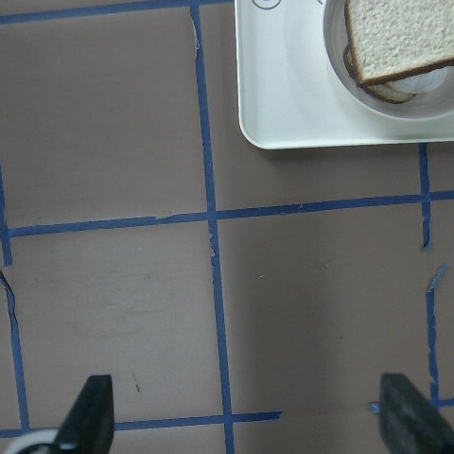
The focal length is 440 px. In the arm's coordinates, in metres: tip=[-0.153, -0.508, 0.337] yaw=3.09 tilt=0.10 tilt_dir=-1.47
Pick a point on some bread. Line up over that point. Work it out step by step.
Bread: at (400, 38)
Spot straight below the gripper: (227, 274)
Gap right in the image ≈ 0.175 m
Gap up in the image ≈ 0.237 m
Image right, in the arm's axes = (cos(yaw), sin(yaw)) = (cos(3.09), sin(3.09)) = (-0.999, 0.052)
Image up, in the arm's axes = (-sin(yaw), cos(yaw)) = (-0.052, -0.999)
Move = gap right × image right + gap up × image up = 0.175 × (-0.999, 0.052) + 0.237 × (-0.052, -0.999) = (-0.187, -0.228) m
New position = tip + move = (-0.153, -0.508) + (-0.187, -0.228) = (-0.340, -0.736) m
Distance to move = √((-0.187)² + (-0.228)²) = 0.295 m
Lined up already (within 0.02 m)? 0.295 ≥ 0.02, so no
